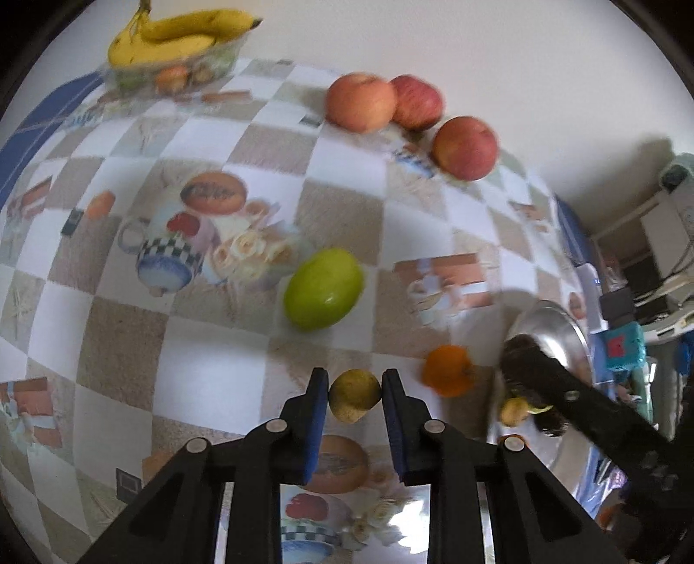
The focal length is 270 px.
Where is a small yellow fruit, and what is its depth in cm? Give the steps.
Pixel: (354, 395)
Opposite edges: (337, 377), (368, 411)
Size in pixels = √((368 - 337)² + (411 - 377)²) = 46 px
True size ≈ 2.0 cm
Depth = focal length · true size / size in pixels = 270 · 2.0 / 46 = 11.7 cm
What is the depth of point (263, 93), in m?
0.22
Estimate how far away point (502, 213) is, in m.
0.28
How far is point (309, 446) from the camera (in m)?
0.07
